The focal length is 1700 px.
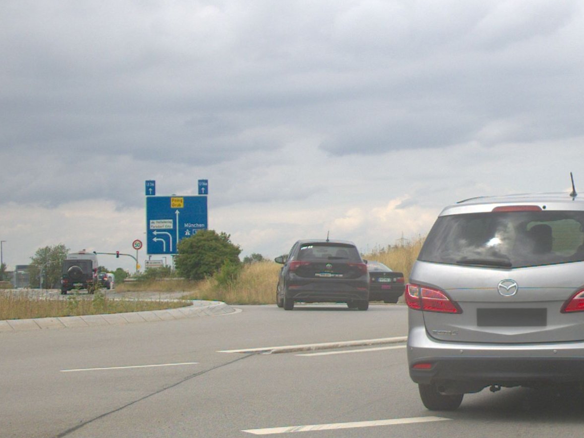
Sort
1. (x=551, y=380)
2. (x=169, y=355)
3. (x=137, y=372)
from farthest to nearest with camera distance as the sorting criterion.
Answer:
(x=169, y=355) → (x=137, y=372) → (x=551, y=380)

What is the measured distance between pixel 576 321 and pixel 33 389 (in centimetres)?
563

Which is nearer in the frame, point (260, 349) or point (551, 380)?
point (551, 380)

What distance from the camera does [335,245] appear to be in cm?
3343

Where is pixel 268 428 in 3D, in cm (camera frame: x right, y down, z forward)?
(-16, 141, 1156)

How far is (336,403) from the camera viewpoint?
1314 centimetres

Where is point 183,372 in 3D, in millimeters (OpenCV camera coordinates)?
(-1051, 1476, 16596)

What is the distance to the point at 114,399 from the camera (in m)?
13.7

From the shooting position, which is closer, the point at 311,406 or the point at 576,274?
the point at 576,274

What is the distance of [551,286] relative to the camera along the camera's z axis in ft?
36.7

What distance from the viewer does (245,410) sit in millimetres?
12721

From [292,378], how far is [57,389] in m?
2.14

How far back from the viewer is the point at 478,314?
37.0ft

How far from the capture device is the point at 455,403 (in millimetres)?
12140

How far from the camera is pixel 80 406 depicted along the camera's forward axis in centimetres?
1320

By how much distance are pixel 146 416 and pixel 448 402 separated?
219cm

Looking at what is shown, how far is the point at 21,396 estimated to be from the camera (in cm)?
1417

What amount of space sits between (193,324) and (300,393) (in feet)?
39.7

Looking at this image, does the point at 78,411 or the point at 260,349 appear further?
the point at 260,349

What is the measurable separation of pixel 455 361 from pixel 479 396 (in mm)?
425

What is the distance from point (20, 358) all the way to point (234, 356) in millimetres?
2406

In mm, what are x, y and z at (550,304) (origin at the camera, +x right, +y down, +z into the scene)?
(1709, 558, 11186)

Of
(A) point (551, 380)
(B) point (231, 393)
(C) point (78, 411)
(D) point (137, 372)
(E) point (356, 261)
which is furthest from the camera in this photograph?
(E) point (356, 261)
